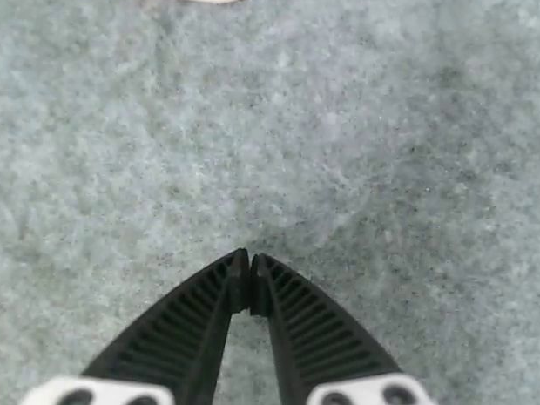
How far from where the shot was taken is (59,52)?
0.160m

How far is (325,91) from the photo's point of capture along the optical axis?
15.9 centimetres

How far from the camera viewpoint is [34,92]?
15.8 centimetres

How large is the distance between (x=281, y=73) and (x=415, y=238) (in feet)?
0.276

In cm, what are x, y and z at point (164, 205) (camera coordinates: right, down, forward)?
(-4.2, 0.1, 15.6)

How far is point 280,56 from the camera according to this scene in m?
0.159

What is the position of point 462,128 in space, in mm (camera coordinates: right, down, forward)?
(76, -29, 158)

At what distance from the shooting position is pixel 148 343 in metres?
0.090

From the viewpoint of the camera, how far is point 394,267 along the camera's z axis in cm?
15.5

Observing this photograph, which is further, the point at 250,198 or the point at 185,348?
the point at 250,198

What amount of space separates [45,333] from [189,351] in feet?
0.321

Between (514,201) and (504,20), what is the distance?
0.243ft

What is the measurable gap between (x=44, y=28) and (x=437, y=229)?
17.6cm

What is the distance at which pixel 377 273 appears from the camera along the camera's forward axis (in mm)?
155

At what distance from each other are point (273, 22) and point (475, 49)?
8.2 centimetres

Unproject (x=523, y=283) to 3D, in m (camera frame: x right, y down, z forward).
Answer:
(0.099, 0.032, 0.155)

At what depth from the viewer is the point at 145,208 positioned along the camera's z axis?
0.157 metres

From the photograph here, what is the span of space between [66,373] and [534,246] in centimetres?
18.8

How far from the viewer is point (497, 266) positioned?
0.510 ft

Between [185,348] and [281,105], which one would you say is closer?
[185,348]

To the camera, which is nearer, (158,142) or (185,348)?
(185,348)
